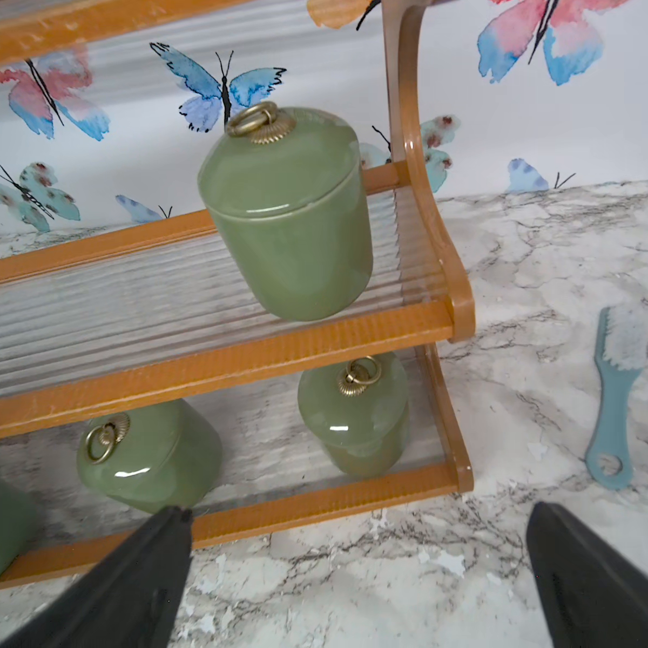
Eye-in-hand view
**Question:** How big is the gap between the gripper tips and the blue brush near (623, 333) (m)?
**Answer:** approx. 0.338 metres

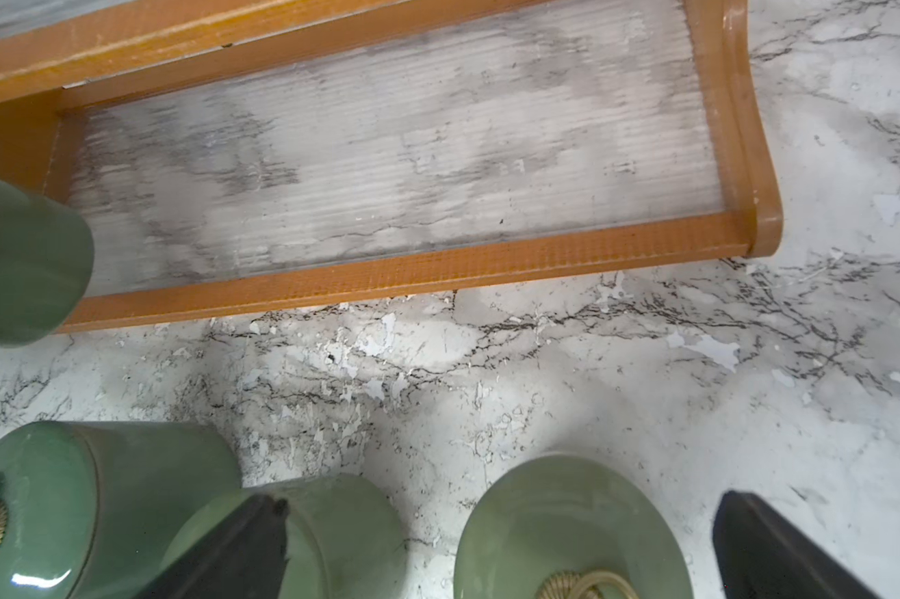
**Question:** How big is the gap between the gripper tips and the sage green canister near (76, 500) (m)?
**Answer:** approx. 0.180 metres

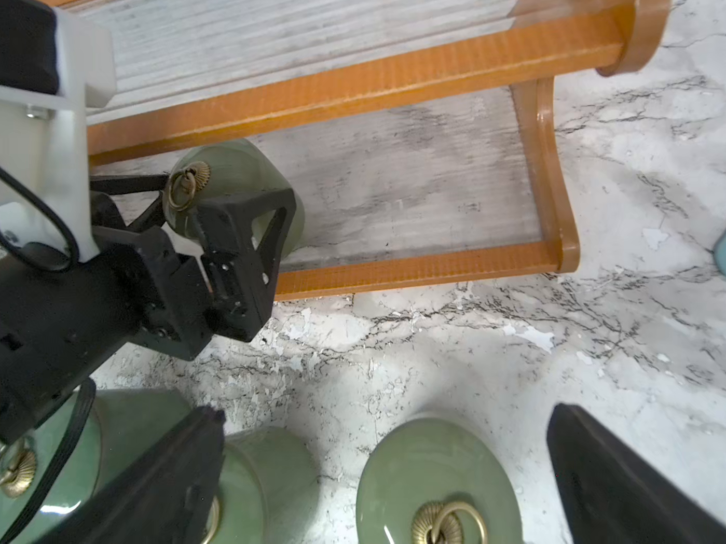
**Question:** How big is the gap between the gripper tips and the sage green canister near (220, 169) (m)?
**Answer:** approx. 0.182 metres

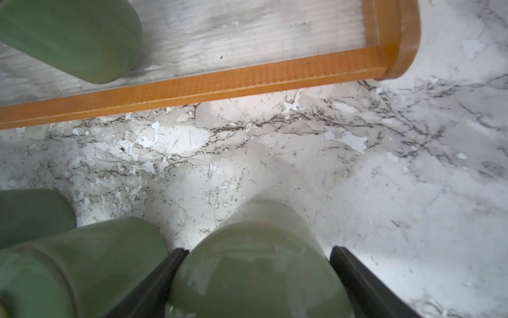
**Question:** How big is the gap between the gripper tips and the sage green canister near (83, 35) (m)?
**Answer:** approx. 0.167 metres

